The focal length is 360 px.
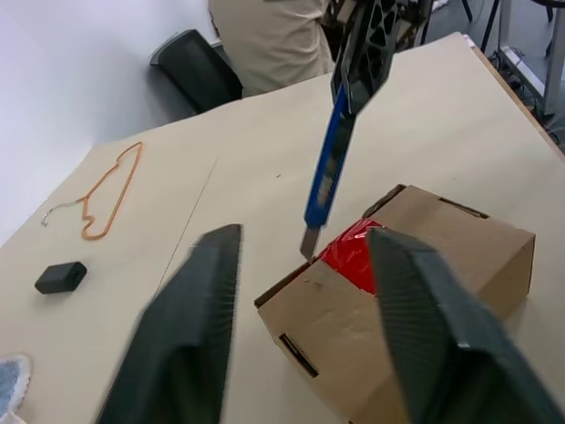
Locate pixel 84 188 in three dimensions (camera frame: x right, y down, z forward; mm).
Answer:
(-373, -45, 669)

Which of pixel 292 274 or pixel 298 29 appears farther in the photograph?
pixel 298 29

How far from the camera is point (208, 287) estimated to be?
2.70 inches

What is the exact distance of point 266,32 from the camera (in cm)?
85.7

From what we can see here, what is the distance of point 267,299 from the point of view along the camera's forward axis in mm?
217

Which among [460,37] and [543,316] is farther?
[460,37]

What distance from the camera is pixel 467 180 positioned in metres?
0.334

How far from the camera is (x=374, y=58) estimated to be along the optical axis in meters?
0.179

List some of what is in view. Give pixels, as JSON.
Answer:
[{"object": "red tape", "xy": [354, 255]}]

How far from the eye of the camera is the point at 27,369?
35.4 cm

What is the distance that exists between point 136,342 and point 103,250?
18.54 inches

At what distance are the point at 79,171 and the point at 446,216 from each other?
2.488ft

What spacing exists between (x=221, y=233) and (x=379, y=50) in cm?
13.9

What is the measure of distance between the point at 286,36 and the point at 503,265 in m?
0.814

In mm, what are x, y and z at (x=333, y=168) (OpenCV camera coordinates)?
(29, -25, 205)

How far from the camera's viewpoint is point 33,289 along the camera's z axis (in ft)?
1.566

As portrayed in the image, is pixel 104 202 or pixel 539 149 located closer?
pixel 539 149

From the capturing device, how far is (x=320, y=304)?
0.663 feet
